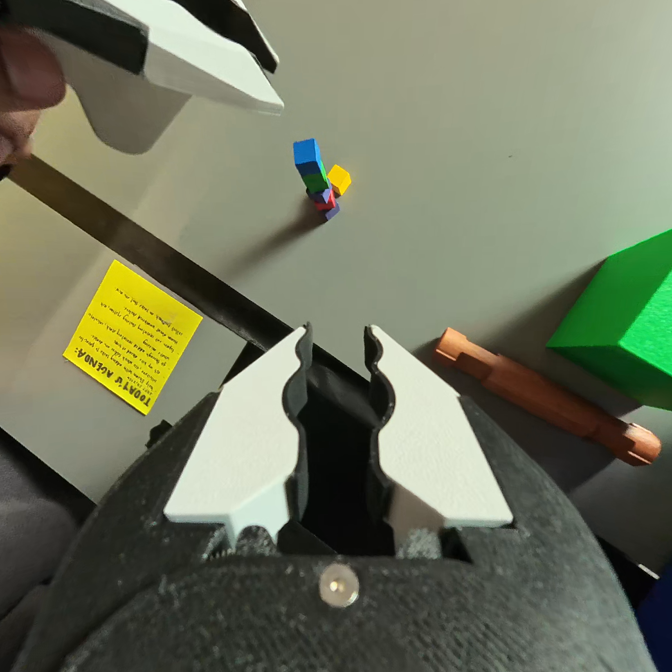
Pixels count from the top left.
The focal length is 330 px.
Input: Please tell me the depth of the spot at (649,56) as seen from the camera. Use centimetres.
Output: About 18.6 centimetres from the camera.
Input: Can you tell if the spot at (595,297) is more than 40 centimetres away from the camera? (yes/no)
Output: no
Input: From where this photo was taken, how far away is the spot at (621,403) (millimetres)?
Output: Somewhere near 178 millimetres.
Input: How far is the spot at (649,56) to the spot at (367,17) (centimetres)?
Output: 15.8 centimetres
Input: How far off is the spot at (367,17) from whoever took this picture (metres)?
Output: I'd say 0.213 metres.
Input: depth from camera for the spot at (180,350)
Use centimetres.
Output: 22.2 centimetres from the camera.
